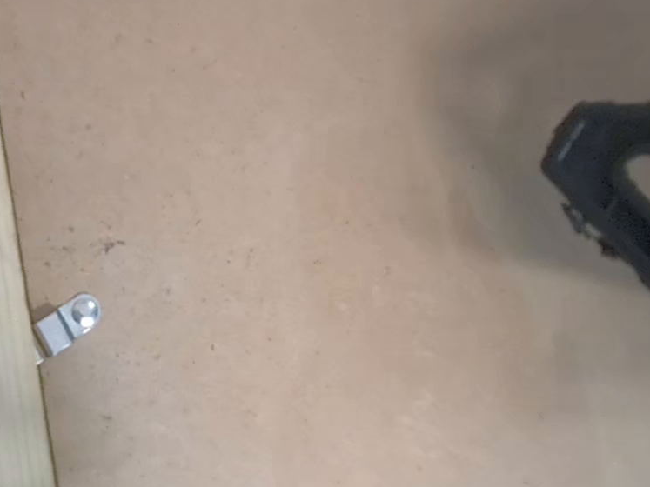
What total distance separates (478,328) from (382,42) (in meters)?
0.087

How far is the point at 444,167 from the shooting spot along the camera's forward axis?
208mm

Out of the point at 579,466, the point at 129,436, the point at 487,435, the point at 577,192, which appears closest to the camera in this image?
the point at 129,436

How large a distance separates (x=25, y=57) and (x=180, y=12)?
4.3 cm

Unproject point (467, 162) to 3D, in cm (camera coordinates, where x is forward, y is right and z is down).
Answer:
(21.5, 4.1, -2.2)

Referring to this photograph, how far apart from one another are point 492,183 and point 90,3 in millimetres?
137

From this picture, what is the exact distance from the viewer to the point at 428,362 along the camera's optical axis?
194mm

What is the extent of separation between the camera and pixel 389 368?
185 mm

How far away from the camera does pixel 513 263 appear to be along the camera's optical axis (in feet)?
0.727

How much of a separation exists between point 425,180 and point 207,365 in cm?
9.1

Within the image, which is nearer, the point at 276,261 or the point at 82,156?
the point at 82,156

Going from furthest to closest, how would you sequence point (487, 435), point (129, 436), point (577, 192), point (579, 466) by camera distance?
point (579, 466), point (487, 435), point (577, 192), point (129, 436)

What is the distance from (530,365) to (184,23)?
15.0 centimetres

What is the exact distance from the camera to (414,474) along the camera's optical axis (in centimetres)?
18.5

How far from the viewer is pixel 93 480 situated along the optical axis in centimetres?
12.7

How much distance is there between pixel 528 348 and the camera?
0.221 meters

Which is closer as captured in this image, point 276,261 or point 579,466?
point 276,261

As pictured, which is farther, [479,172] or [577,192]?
[479,172]

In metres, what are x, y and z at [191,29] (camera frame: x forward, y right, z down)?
(0.159, -0.036, -0.053)

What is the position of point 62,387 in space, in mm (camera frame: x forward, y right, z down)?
(126, -61, 31)

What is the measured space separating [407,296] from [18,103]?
123 millimetres

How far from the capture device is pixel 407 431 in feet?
0.609

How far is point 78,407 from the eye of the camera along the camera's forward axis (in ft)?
0.418
